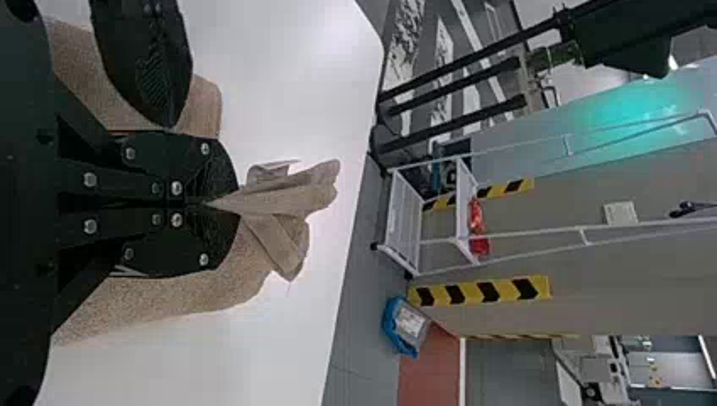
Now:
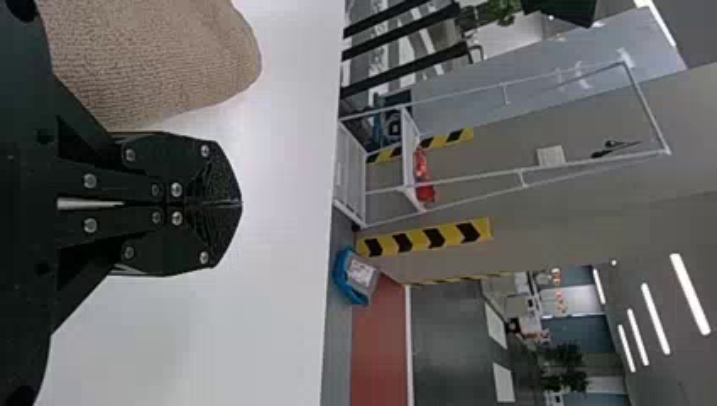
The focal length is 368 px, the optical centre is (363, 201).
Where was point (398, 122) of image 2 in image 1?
[454, 172]
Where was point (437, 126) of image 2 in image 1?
[497, 175]
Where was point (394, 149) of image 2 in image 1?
[451, 198]
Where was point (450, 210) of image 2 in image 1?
[505, 264]
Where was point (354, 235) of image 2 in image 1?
[406, 283]
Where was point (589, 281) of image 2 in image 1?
[693, 348]
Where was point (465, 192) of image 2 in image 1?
[523, 246]
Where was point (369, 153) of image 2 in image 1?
[426, 200]
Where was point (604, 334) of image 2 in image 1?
out of view
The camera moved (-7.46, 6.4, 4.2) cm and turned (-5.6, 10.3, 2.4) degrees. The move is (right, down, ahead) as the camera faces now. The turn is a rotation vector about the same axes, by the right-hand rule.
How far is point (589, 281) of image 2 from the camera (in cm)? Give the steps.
Match in image 1: (693, 348)
Lens distortion: small
Corrected for the turn = (693, 348) rotated by (5.6, -10.3, -2.4) degrees = (586, 282)
Disparity in x = 586 - 589 = -3 px, too small to triangulate
Depth by eye: about 1138.6 cm
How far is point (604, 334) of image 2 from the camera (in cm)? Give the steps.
Match in image 1: out of view, so can't triangulate
Depth by eye: about 1168.8 cm
